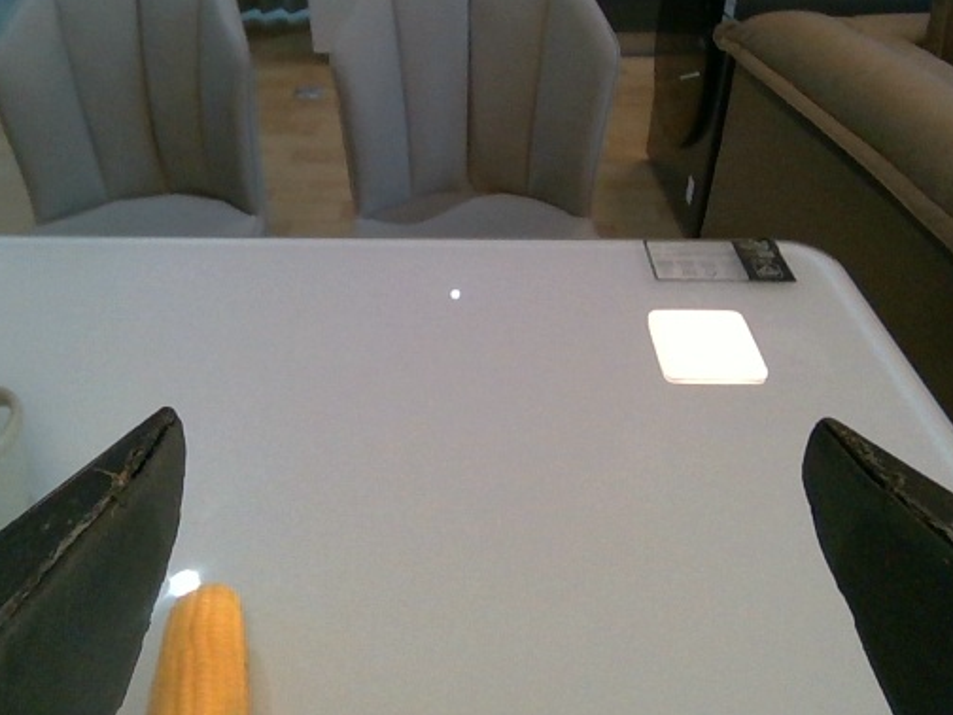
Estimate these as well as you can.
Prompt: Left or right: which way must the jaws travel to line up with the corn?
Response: left

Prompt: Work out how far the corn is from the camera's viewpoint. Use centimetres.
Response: 37.1

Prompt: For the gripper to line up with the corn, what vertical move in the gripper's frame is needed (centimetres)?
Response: 28.3 down

